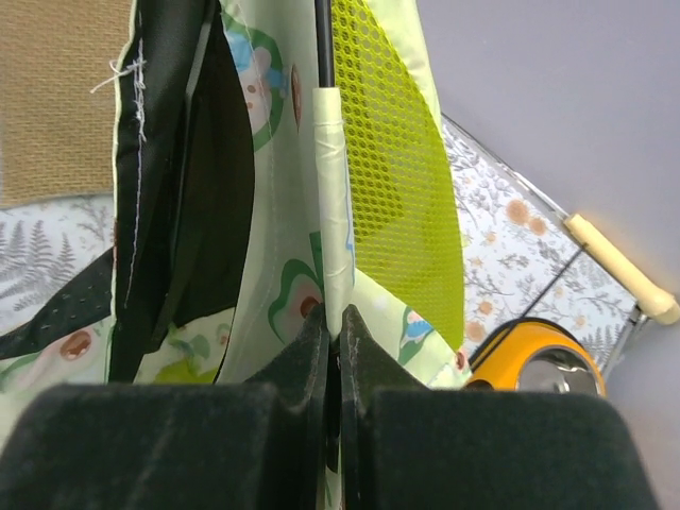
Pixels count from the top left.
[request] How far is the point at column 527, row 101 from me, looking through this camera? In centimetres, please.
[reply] Roughly 56.2 centimetres.
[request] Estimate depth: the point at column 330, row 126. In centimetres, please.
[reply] I'd say 11.0 centimetres.
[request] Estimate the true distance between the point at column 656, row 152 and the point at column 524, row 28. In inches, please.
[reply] Looks like 8.8 inches.
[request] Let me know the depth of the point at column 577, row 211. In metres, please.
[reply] The depth is 0.661 metres.
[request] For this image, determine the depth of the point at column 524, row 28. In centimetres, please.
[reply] It's 48.7 centimetres away.
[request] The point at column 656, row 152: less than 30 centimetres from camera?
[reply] no
